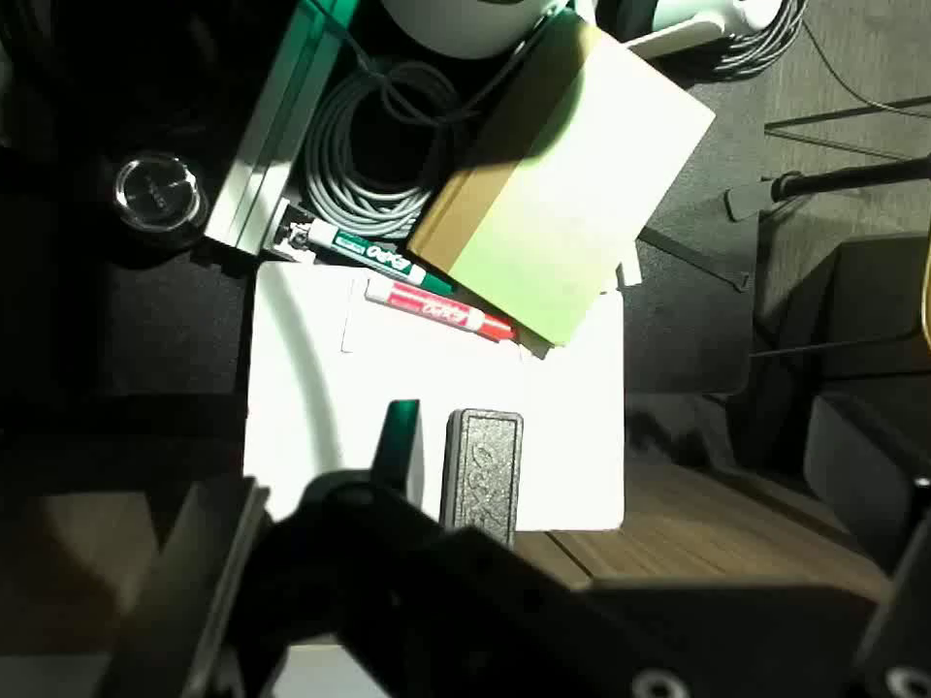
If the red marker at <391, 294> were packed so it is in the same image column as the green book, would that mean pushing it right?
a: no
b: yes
b

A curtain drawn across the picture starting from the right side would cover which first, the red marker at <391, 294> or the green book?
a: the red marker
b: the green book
b

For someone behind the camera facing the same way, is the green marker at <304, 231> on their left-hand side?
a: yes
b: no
a

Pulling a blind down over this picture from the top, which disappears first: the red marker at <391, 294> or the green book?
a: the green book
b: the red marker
a

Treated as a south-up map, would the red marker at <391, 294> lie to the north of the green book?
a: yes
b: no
a

